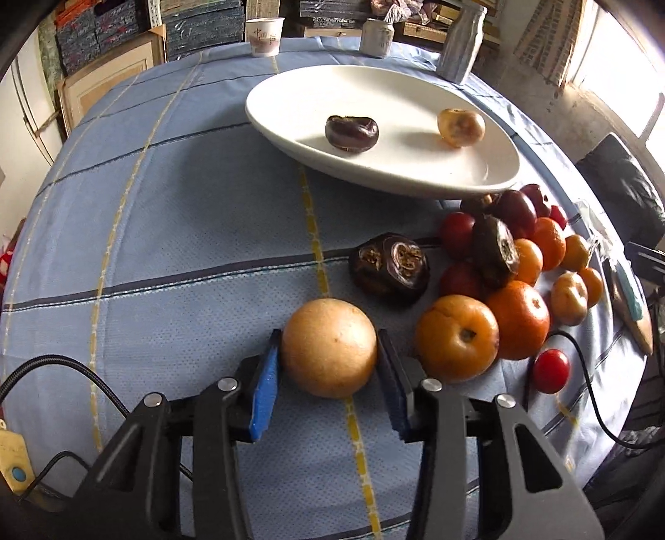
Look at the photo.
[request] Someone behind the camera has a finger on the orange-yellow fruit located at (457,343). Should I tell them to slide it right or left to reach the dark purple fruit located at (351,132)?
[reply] left
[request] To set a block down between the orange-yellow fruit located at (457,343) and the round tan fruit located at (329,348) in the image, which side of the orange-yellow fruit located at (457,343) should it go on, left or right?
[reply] left
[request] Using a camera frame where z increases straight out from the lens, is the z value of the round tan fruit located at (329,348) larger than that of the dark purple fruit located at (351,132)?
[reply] no
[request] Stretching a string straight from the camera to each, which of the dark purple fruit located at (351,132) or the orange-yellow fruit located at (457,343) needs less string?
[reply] the orange-yellow fruit
